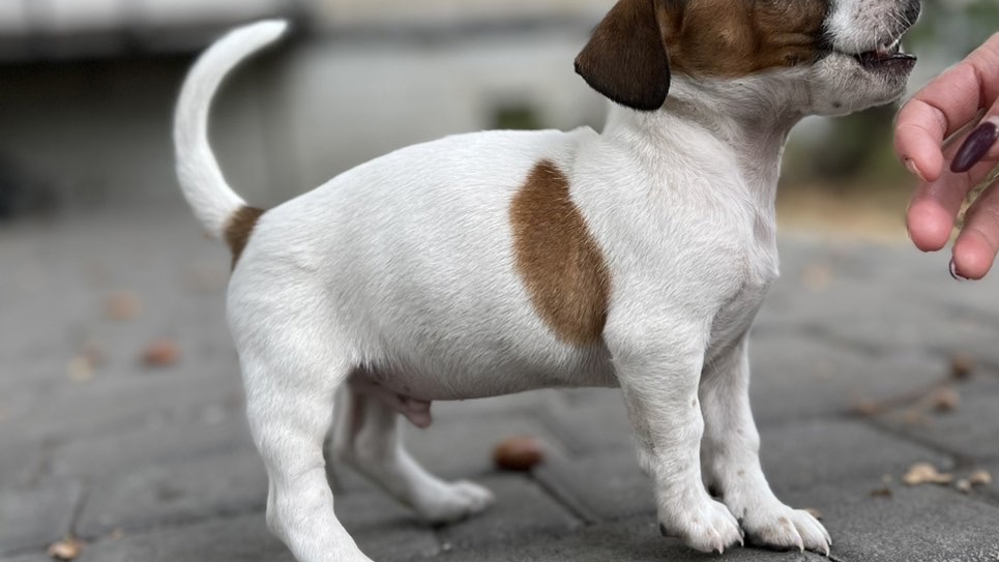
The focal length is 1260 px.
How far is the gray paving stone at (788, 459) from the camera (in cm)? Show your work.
Endpoints: (537, 474), (943, 462)
True size ≈ 21.1 cm
Apparent size = √((943 − 537)² + (474 − 462)²) = 406 px
Depth = focal length × true size / apparent size = 1260 × 21.1 / 406 = 65.5 cm
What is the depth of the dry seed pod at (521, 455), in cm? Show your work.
Endpoints: (491, 455), (545, 455)
True size ≈ 3.0 cm
Apparent size = 545 − 491 = 54 px
Depth = focal length × true size / apparent size = 1260 × 3.0 / 54 = 70.0 cm
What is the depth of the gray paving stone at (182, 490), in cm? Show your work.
Endpoints: (77, 523), (263, 471)
True size ≈ 10.8 cm
Apparent size = √((263 − 77)² + (523 − 471)²) = 193 px
Depth = focal length × true size / apparent size = 1260 × 10.8 / 193 = 70.5 cm
